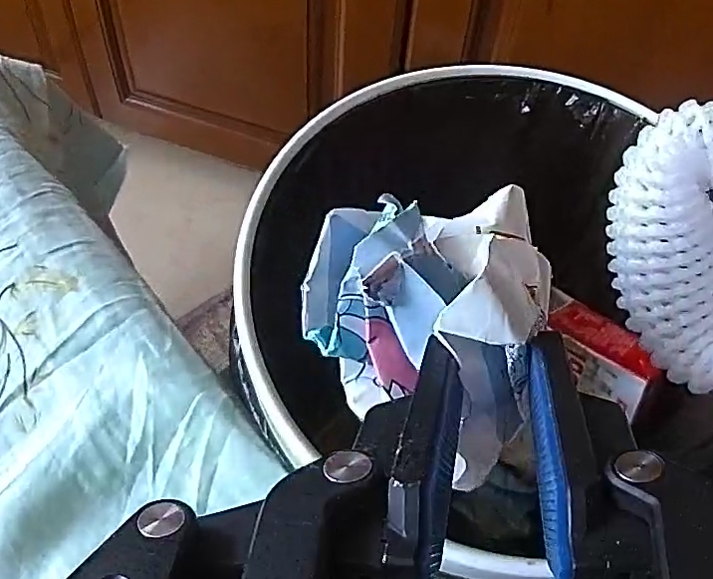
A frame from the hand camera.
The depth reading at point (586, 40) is 471 mm.
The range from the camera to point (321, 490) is 79 mm.
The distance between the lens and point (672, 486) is 71 mm.
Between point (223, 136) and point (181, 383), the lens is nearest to point (181, 383).
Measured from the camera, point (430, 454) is 86 mm away.
